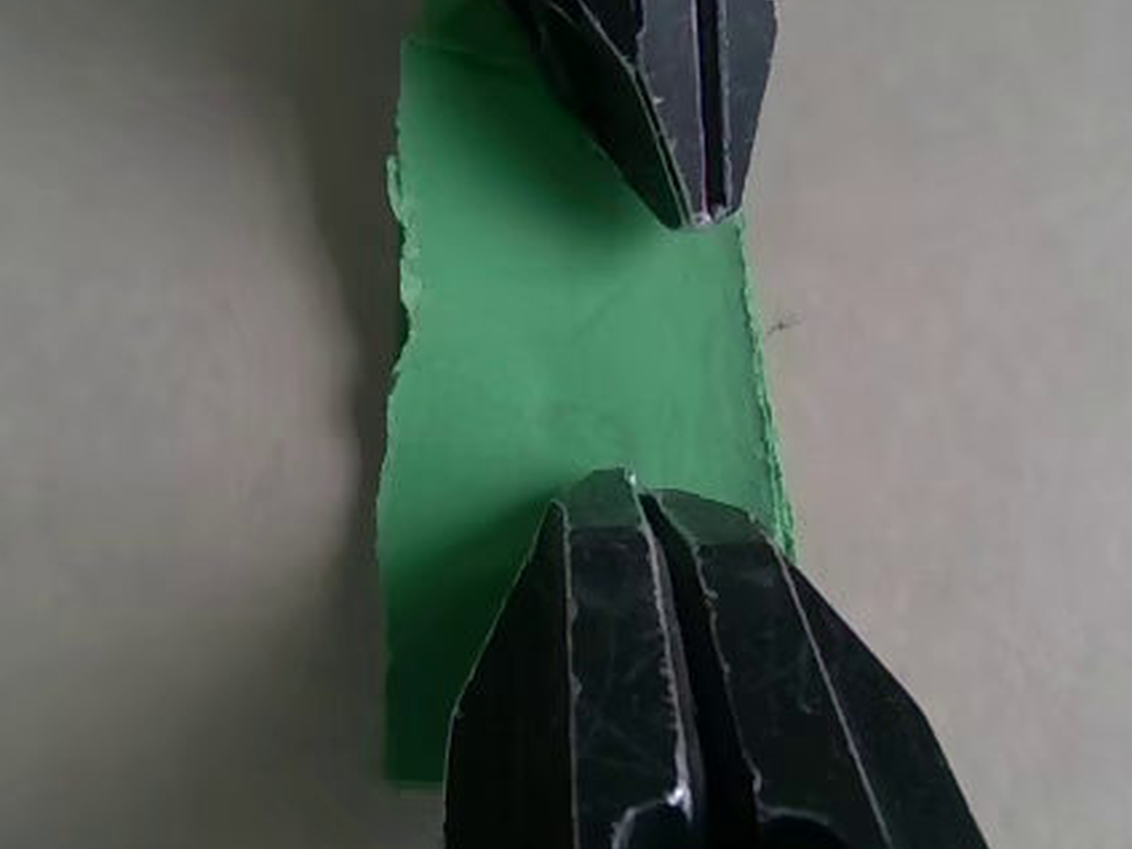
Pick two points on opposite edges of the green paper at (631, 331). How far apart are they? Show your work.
True span ~ 3.8 cm
Endpoints: (409, 331), (754, 331)
Span in pixels = 754 - 409 = 345 px
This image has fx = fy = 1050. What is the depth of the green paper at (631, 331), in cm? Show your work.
Depth = focal length * true span / span in pixels = 1050 * 3.8 / 345 = 11.6 cm
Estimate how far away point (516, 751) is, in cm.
6.3
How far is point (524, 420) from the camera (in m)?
0.111
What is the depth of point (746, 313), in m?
0.119
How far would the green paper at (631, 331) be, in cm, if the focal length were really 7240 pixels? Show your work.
Depth = focal length * true span / span in pixels = 7240 * 3.8 / 345 = 79.7 cm
